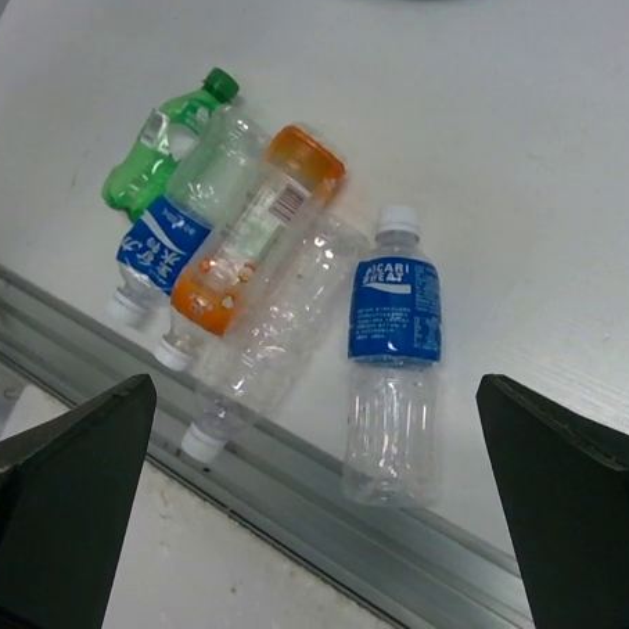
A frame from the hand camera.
Input: In the camera image, if the gripper moves a little to the left, is it moving toward or away from the green bottle near (137,179)?
Output: toward
Input: From the camera's view, would pushing the orange-labelled plastic bottle near (301,175) on its left side make it slide toward the green bottle near (137,179)?
Output: no
